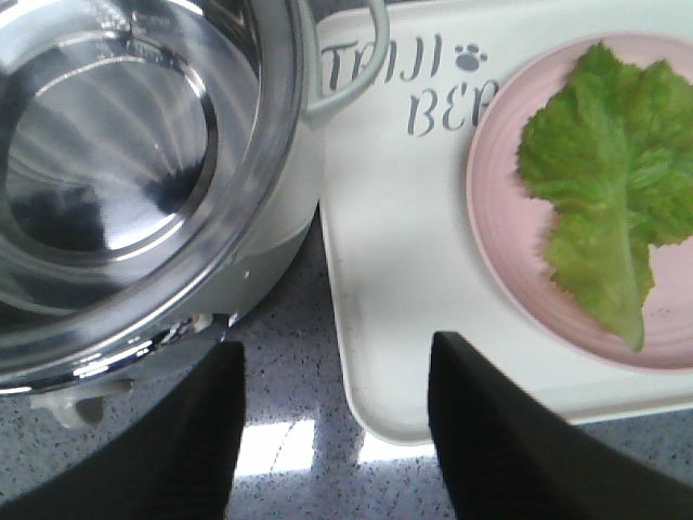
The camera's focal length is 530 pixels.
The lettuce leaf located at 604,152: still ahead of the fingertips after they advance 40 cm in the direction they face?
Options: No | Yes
No

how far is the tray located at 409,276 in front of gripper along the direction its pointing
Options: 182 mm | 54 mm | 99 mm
182 mm

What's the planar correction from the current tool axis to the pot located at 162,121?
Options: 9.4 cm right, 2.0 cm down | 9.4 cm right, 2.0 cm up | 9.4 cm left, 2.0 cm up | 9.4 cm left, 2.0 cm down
9.4 cm left, 2.0 cm up

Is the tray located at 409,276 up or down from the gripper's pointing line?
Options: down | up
down

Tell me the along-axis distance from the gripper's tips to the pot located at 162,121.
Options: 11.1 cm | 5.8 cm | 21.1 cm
21.1 cm

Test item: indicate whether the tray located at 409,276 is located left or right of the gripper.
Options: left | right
right

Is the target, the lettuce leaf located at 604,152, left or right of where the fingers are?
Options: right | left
right

